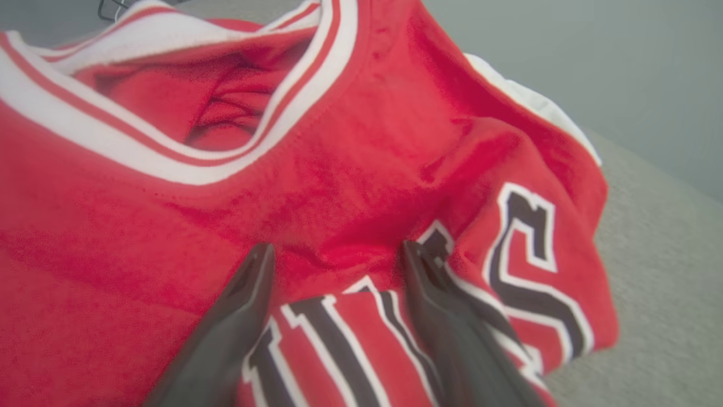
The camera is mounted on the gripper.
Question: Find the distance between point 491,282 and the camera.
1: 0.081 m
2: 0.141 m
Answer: 1

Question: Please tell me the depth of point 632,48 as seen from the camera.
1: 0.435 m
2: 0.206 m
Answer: 1

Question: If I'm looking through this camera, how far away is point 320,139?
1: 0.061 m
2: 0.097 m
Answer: 2

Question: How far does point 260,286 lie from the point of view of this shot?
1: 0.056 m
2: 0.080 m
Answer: 2

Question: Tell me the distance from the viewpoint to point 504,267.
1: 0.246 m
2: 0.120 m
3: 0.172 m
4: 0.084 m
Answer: 4

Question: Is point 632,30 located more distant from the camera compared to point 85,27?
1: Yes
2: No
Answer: 2

